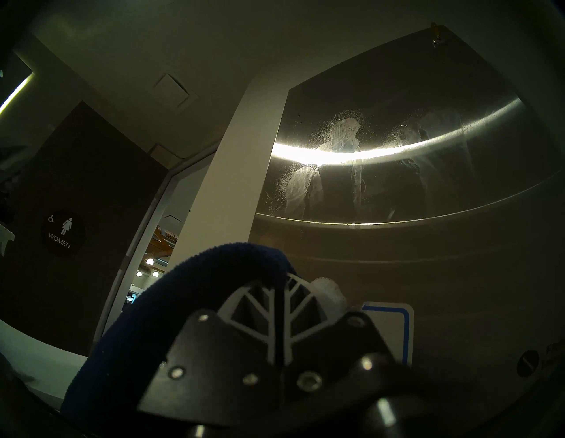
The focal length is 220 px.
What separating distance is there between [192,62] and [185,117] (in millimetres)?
471

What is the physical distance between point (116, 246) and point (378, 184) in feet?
5.928

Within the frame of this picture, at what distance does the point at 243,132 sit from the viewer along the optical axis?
1.933 feet

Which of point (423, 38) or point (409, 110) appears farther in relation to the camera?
point (423, 38)

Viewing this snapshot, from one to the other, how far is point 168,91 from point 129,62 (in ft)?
1.227

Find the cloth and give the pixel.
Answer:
(146, 321)

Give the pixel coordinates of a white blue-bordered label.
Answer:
(394,330)

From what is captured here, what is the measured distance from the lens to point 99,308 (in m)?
1.253

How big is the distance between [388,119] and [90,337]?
1.884 metres

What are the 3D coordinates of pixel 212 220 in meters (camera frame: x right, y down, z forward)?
(-0.136, 0.007, 0.438)

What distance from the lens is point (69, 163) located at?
1.209 metres

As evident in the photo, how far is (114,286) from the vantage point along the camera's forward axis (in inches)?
54.41

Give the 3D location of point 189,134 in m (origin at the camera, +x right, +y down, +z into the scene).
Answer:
(-0.789, -0.722, 1.817)

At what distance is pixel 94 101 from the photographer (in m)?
1.495

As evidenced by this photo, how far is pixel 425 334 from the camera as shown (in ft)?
0.371

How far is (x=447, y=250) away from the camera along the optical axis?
12.9 centimetres

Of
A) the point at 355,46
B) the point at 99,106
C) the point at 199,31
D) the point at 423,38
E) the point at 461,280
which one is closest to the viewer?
the point at 461,280

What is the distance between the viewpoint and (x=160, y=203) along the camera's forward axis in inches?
71.68

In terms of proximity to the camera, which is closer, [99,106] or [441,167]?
[441,167]
